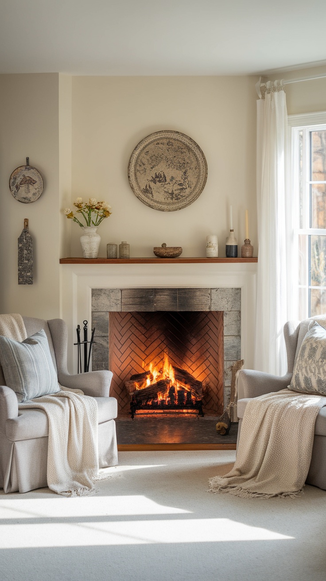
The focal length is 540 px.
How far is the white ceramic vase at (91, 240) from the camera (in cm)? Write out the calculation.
Endpoints: (90, 226), (90, 258)
Real size ~ 26.4 cm
Apparent size = 258 - 226 = 32 px
Distance from the camera = focal length * real size / apparent size = 540 * 26.4 / 32 = 445.5 cm
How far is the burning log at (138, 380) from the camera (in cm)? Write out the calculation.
Endpoints: (149, 370), (127, 393)
Real size ~ 27.7 cm
Apparent size = sqrt((149 - 127)**2 + (393 - 370)**2) = 32 px
Distance from the camera = focal length * real size / apparent size = 540 * 27.7 / 32 = 467.4 cm
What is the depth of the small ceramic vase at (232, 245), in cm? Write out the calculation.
Endpoints: (231, 229), (231, 257)
Real size ~ 24.2 cm
Apparent size = 257 - 229 = 28 px
Distance from the camera = focal length * real size / apparent size = 540 * 24.2 / 28 = 466.7 cm
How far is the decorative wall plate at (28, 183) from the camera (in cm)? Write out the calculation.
Endpoints: (26, 157), (26, 203)
Real size ~ 37.8 cm
Apparent size = 203 - 157 = 46 px
Distance from the camera = focal length * real size / apparent size = 540 * 37.8 / 46 = 443.7 cm
